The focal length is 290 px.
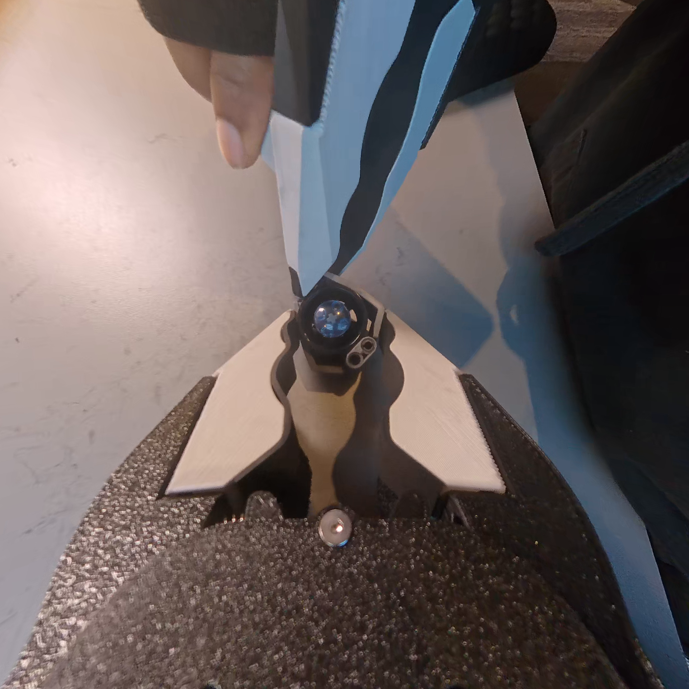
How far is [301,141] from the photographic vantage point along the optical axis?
0.240 ft

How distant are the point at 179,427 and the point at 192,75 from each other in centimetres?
10.6

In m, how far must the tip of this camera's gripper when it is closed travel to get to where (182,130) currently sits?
0.169

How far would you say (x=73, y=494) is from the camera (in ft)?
0.423

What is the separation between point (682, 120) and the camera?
0.115 metres

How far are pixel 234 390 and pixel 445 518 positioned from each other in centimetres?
6.6

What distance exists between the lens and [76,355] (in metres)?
0.146

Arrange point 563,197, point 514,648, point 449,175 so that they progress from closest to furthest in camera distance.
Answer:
point 514,648 → point 563,197 → point 449,175

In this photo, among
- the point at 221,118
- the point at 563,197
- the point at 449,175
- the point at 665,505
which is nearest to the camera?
the point at 221,118

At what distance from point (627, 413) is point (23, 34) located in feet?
1.413

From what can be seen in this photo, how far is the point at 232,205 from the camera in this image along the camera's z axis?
17.7 cm

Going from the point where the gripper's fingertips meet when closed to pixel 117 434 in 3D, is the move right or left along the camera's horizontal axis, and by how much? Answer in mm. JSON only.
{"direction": "left", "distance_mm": 108}

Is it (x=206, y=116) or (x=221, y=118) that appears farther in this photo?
(x=206, y=116)

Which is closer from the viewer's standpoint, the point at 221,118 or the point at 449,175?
the point at 221,118

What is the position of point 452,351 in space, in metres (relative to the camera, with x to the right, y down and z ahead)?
(0.060, 0.004, 0.161)

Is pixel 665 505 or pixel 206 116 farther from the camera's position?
pixel 206 116

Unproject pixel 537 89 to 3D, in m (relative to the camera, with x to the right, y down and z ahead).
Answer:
(0.150, -0.198, 0.225)

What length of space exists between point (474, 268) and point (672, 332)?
0.091 metres

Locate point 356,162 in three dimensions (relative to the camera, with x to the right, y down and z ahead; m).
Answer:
(0.004, -0.055, 0.088)

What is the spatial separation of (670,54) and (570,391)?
15.8cm

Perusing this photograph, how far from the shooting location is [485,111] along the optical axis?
213mm

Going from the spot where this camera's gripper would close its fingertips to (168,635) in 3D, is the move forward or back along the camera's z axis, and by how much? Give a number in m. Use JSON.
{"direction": "back", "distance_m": 0.112}

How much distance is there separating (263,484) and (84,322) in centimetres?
15.0

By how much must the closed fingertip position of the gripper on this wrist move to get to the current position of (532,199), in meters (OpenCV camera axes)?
(0.126, -0.083, 0.041)

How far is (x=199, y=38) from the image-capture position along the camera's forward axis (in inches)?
2.89

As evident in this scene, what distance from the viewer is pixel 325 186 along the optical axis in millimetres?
84

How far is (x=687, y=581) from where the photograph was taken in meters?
0.133
